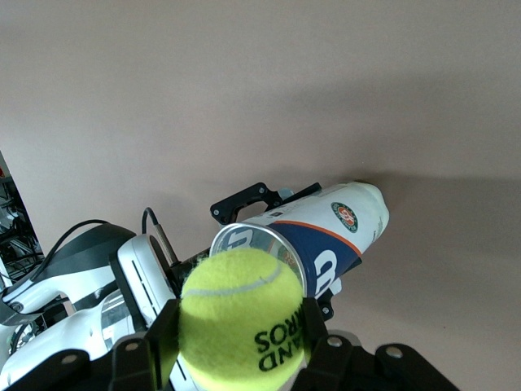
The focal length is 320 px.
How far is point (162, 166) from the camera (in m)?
0.572
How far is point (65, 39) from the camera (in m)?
0.621
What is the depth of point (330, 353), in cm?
10.7
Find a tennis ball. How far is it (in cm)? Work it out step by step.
Location: (241, 319)
Edge pixels: (180, 319), (302, 319)
Apparent size = 302 − 180 = 122 px
True size ≈ 5.4 cm
Distance = focal length × true size / apparent size = 320 × 5.4 / 122 = 14.2 cm
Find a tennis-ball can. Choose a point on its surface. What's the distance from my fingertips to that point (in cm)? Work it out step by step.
Where the fingertips would meet: at (241, 311), depth ≈ 16.4 cm
Tennis-ball can: at (319, 232), depth ≈ 22.3 cm
Ahead = object depth − fingertip depth = 22.3 − 16.4 = 5.9 cm
Right of the fingertips ≈ 5.1 cm
Down from the fingertips ≈ -3.4 cm
Total distance = √(ahead² + right² + down²) = √(5.9² + 5.1² + (-3.4)²) = 8.5 cm
